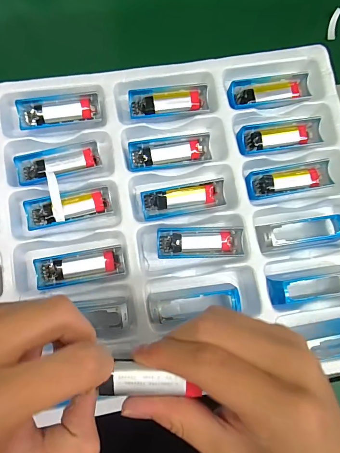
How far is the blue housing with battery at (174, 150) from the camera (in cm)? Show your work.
Edge pixels: (127, 157), (209, 147)
Real size ≈ 8.0 cm
Apparent size = √((209 − 127)² + (157 − 147)²) = 83 px
Focal length ≈ 320 px
Depth = focal length × real size ÷ apparent size = 320 × 8.0 ÷ 83 = 30.8 cm
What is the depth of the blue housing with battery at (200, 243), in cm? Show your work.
Edge pixels: (157, 243), (242, 241)
Real size ≈ 8.0 cm
Apparent size = √((242 − 157)² + (243 − 241)²) = 85 px
Depth = focal length × real size ÷ apparent size = 320 × 8.0 ÷ 85 = 30.1 cm
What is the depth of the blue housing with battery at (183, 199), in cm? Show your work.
Edge pixels: (142, 206), (223, 193)
Real size ≈ 7.8 cm
Apparent size = √((223 − 142)² + (206 − 193)²) = 82 px
Depth = focal length × real size ÷ apparent size = 320 × 7.8 ÷ 82 = 30.4 cm
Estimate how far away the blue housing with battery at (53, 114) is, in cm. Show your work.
Edge pixels: (18, 115), (99, 105)
Real size ≈ 8.0 cm
Apparent size = √((99 − 18)² + (115 − 105)²) = 82 px
Depth = focal length × real size ÷ apparent size = 320 × 8.0 ÷ 82 = 31.2 cm
